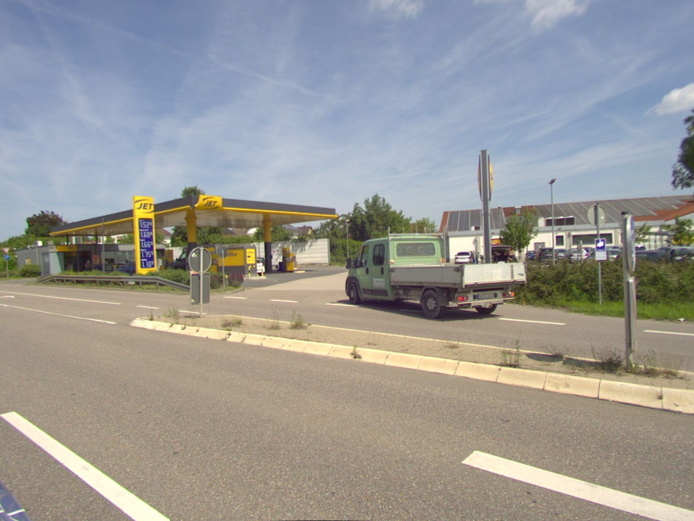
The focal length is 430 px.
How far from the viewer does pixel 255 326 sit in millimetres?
8704

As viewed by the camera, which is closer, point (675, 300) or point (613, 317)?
point (613, 317)

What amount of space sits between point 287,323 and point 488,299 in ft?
15.6

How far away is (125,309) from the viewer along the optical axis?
591 inches

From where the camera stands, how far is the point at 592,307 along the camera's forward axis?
12616mm

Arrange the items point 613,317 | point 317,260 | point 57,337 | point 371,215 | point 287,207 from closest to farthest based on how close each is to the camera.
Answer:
point 57,337 < point 613,317 < point 287,207 < point 317,260 < point 371,215

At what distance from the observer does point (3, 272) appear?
169ft

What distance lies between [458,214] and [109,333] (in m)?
75.5

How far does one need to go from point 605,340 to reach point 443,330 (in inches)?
113

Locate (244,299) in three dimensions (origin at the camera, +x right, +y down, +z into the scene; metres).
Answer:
(-4.26, 1.59, 17.82)

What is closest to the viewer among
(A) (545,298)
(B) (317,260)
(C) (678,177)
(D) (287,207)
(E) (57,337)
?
(E) (57,337)

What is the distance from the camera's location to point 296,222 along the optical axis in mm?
43561

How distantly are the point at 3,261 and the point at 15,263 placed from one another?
1.26 metres

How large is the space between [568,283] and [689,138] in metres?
7.08

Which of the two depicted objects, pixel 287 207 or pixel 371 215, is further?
pixel 371 215

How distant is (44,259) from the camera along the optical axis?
152 ft

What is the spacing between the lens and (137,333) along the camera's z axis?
30.1ft

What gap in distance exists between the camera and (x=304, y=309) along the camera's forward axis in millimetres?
13618

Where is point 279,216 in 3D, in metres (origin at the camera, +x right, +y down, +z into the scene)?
(-5.86, -3.68, 36.98)

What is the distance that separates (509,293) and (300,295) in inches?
409

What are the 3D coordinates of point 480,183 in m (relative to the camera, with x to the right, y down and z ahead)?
(5.87, -3.32, 19.44)

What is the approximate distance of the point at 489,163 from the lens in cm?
1934

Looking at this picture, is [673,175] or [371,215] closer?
[673,175]
